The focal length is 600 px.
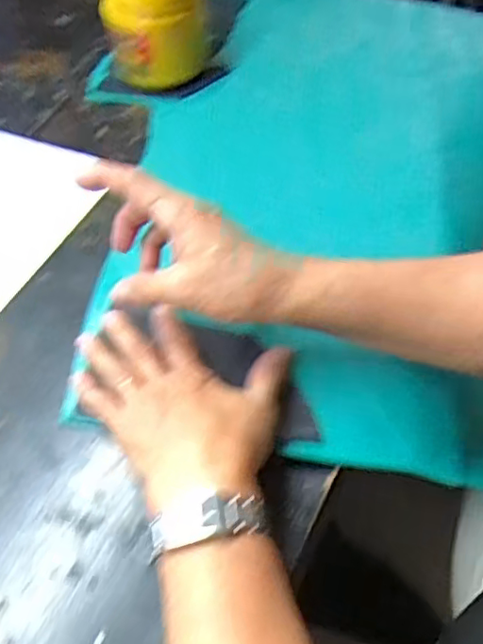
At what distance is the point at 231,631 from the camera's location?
0.241m

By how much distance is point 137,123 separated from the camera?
0.615m

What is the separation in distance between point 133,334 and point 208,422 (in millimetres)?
120

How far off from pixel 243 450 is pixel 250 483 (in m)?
0.022

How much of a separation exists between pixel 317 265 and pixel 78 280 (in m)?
0.211

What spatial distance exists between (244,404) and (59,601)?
150mm

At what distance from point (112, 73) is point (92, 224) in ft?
0.762

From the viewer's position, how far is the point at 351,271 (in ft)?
1.150

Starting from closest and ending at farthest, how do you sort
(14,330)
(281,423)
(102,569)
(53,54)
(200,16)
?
(102,569) < (281,423) < (14,330) < (200,16) < (53,54)

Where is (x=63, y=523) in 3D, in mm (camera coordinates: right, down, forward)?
(-107, 121, 352)

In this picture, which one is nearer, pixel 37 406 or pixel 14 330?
pixel 37 406

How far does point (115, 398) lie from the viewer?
1.275ft

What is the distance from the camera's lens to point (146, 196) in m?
0.371

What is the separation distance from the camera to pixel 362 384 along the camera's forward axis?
413mm

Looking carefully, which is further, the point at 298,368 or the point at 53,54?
the point at 53,54

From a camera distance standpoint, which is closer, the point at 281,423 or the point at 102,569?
the point at 102,569

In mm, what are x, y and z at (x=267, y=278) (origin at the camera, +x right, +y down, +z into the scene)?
(15, -25, 353)

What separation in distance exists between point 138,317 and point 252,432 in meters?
0.145

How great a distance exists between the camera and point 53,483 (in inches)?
14.60

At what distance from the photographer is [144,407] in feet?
1.214

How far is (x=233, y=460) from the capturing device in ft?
1.002

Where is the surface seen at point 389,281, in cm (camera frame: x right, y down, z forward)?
(8.4, -2.2, 34.7)

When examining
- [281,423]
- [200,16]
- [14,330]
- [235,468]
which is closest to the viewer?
[235,468]
